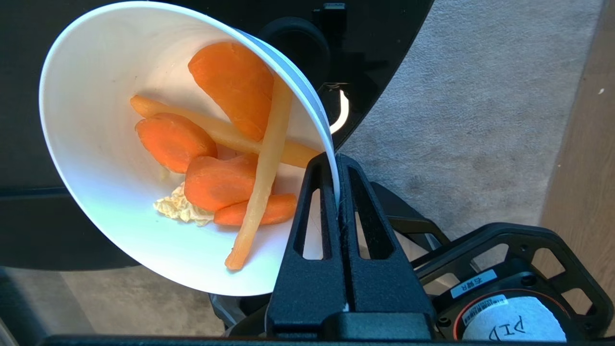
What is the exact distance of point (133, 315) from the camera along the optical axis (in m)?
1.08

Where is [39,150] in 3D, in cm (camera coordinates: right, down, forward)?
(-27.7, -2.4, 31.2)

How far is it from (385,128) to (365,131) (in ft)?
0.15

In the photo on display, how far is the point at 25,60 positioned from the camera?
10.68 inches

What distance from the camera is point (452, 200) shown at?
81.9 centimetres

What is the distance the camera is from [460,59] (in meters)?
0.64

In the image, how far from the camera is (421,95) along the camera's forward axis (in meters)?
0.69

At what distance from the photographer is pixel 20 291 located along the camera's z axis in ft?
3.48

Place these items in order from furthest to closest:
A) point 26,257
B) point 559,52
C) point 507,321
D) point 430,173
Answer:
point 430,173
point 559,52
point 26,257
point 507,321

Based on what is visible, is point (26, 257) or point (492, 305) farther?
point (26, 257)

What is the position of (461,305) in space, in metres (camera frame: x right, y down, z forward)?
(0.141, 0.122, 0.284)

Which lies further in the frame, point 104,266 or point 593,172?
point 593,172

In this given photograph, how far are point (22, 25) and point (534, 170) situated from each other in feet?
3.16

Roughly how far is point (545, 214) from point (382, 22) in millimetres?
850

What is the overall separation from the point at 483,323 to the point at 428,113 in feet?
1.76

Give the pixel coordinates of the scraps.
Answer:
(225, 143)

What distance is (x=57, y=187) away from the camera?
0.34m

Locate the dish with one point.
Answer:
[95,143]

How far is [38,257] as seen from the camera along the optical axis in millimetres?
392
